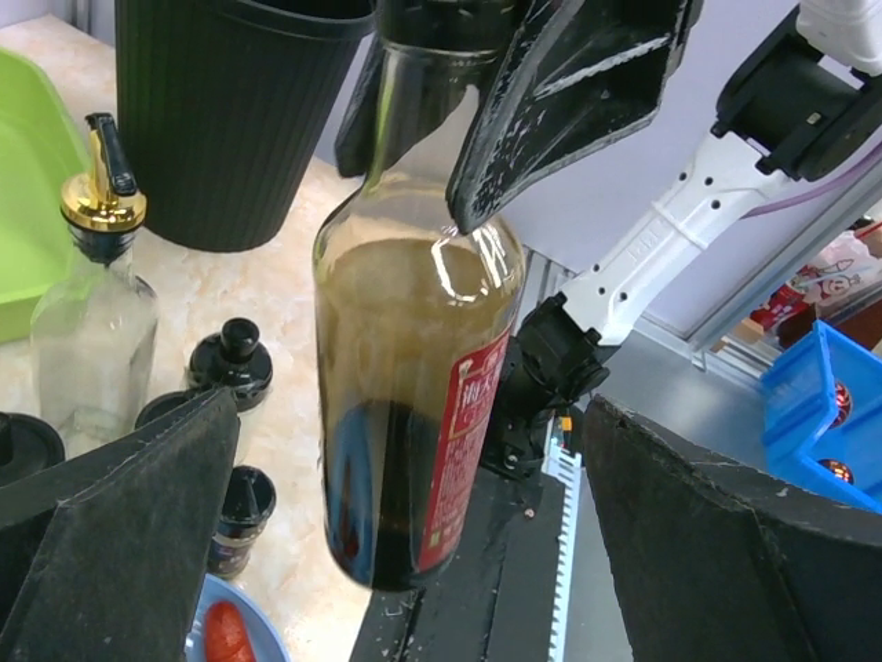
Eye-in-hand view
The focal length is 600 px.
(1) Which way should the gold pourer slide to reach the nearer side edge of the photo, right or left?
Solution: left
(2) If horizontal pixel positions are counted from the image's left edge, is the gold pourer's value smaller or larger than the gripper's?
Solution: smaller
